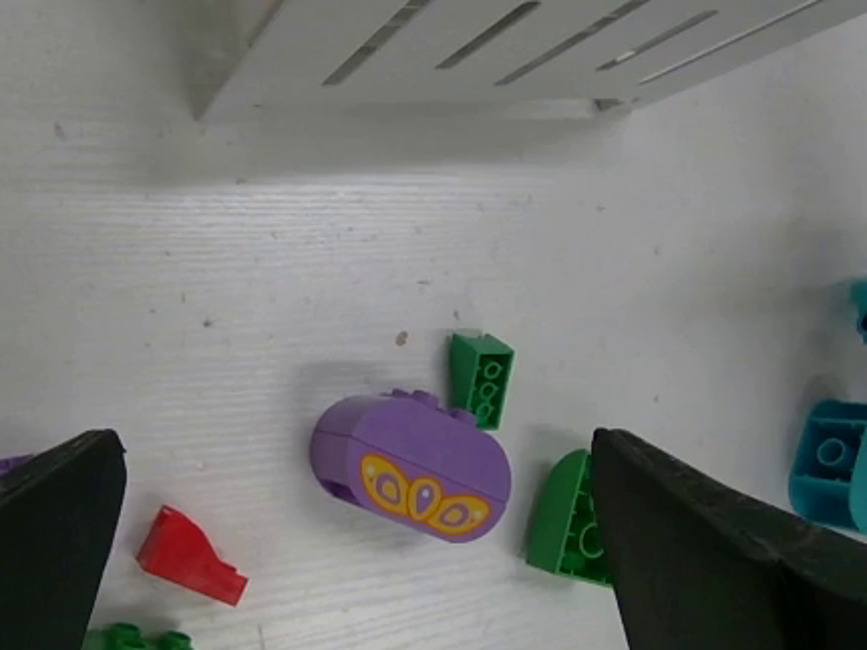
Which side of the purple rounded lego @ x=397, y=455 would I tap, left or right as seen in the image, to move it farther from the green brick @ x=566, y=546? right
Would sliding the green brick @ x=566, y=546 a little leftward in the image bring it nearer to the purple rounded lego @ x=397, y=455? yes
